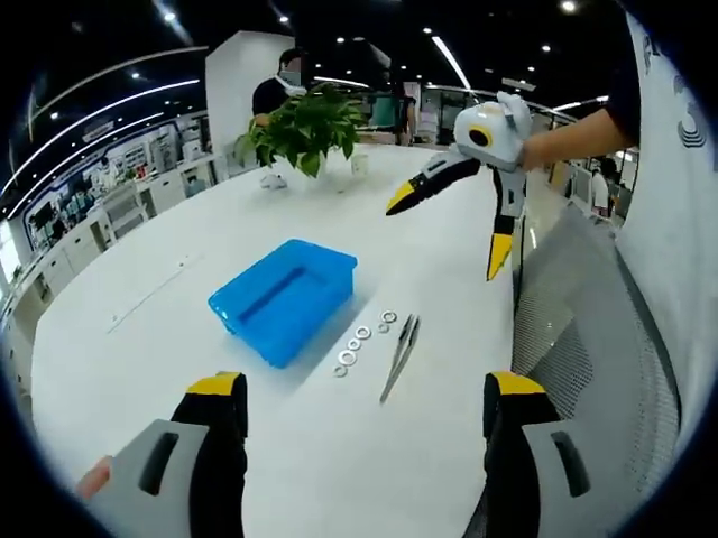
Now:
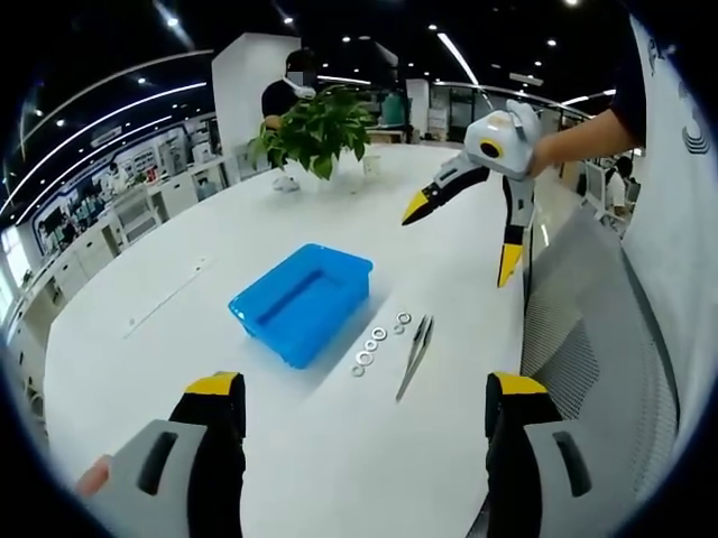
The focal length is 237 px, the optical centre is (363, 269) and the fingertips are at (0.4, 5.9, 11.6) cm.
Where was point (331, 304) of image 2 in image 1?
[313, 301]
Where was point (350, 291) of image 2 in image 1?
[333, 288]
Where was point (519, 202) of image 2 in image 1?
[510, 194]
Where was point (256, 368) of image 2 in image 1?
[240, 367]
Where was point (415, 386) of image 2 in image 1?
[401, 387]
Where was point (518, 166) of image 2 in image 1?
[509, 156]
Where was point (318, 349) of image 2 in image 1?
[299, 347]
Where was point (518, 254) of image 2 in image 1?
[509, 248]
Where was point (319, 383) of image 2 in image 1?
[300, 383]
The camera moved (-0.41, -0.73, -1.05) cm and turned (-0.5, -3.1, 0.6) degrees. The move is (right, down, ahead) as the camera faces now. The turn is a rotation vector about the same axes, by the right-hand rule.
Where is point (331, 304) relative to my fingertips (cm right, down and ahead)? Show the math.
Same point in image 1: (313, 301)
Lens distortion: small
With the camera's turn undone = (313, 301) rotated by (0.5, 3.1, -0.6) degrees = (327, 299)
Parallax in y = 299 − 304 = -5 px, too small to triangulate
Depth by eye ≈ 26.9 cm
Right of the camera = (x − centre x) × depth / focal length = (331 − 363) × 26.9 / 237 = -3.6 cm
Down from the camera = (y − centre y) × depth / focal length = (304 − 269) × 26.9 / 237 = 4.0 cm
Offset = (right, down, depth) − fingertips = (-3.6, 4.0, 26.9) − (0.4, 5.9, 11.6) = (-4.0, -1.9, 15.3) cm
Would the fingertips close on that exact spot? no
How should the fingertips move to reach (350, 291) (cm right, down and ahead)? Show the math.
Same point in image 1: (333, 288)
Lens distortion: small
With the camera's turn undone = (333, 288) rotated by (0.5, 3.1, -0.6) degrees = (346, 286)
Parallax in y = 286 − 291 = -5 px, too small to triangulate
Depth by eye ≈ 29.6 cm
Right of the camera = (x − centre x) × depth / focal length = (350 − 363) × 29.6 / 237 = -1.6 cm
Down from the camera = (y − centre y) × depth / focal length = (291 − 269) × 29.6 / 237 = 2.7 cm
Offset = (right, down, depth) − fingertips = (-1.6, 2.7, 29.6) − (0.4, 5.9, 11.6) = (-2.0, -3.2, 18.0) cm
Would the fingertips close on that exact spot? no
